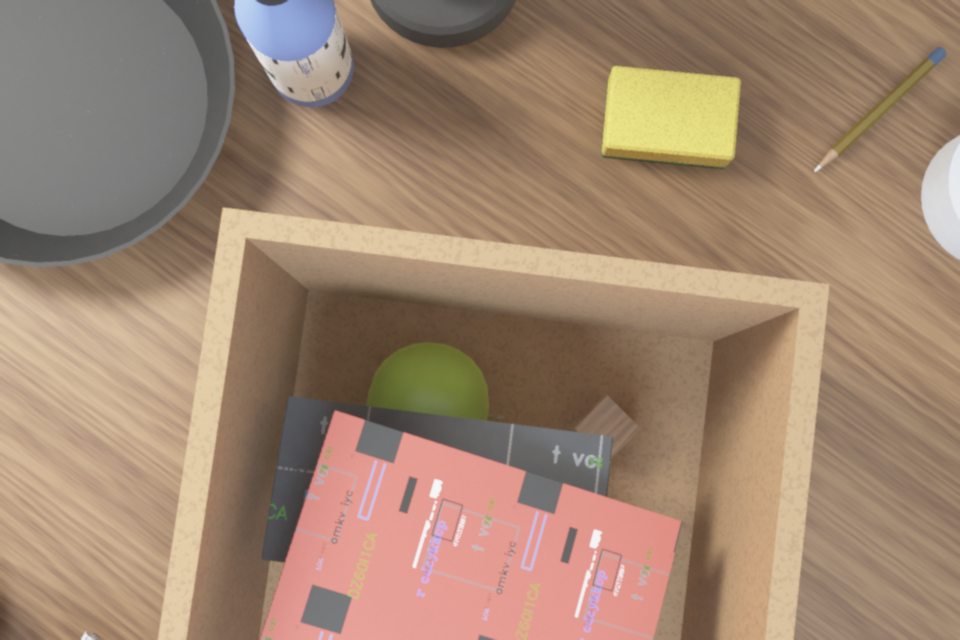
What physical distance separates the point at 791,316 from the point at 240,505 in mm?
313

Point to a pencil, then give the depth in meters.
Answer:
[883,106], 0.811 meters

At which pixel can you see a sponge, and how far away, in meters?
(670, 117), 0.785 meters

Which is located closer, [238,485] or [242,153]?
[238,485]

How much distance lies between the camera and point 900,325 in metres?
0.805

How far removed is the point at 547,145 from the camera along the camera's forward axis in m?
0.816

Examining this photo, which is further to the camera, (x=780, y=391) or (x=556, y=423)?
(x=556, y=423)

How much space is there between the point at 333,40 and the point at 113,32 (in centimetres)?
18.7

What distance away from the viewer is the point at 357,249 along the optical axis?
0.587 metres

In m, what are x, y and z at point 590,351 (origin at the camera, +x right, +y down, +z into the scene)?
(0.074, 0.021, 0.800)

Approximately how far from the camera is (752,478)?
2.092 feet

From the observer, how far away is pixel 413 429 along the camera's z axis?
675 millimetres

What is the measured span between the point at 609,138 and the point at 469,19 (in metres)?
0.121

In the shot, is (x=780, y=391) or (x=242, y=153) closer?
(x=780, y=391)

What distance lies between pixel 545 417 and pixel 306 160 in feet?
0.781

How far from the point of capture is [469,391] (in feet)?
2.384

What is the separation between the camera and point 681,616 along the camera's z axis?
78.4cm

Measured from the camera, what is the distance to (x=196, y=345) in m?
0.803

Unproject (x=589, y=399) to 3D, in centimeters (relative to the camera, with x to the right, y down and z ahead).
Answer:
(7.3, 5.3, 79.7)
